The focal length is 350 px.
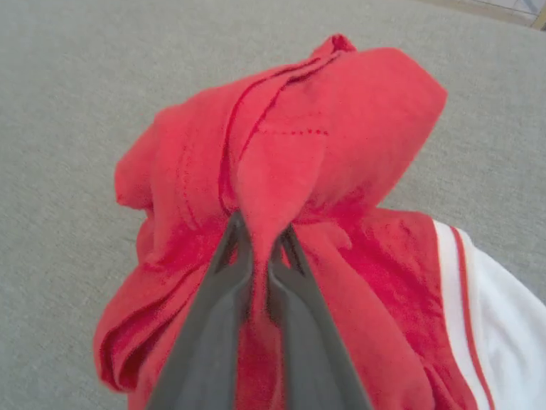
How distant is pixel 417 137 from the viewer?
0.135m

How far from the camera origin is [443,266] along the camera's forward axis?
17.7 centimetres

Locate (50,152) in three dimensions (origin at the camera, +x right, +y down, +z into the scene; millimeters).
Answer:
(-167, -39, 250)

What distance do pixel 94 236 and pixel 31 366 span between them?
8.4cm

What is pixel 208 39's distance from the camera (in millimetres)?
294

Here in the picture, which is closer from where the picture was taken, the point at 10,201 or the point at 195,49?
the point at 10,201

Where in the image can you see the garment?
(302, 125)

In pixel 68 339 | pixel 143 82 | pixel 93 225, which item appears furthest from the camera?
pixel 143 82

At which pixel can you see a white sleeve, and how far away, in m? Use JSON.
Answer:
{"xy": [543, 359], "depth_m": 0.178}

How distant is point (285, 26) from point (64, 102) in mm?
197

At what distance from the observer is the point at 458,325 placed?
17.4 cm

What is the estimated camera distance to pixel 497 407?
17.1 centimetres

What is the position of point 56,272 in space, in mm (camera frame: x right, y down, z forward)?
(-139, 44, 217)

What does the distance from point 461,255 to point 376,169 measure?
86mm

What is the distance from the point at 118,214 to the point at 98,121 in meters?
0.084

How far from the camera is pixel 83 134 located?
0.837ft

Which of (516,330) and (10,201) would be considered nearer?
(516,330)

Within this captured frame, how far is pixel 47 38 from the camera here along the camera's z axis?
307mm

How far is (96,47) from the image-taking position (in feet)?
0.975
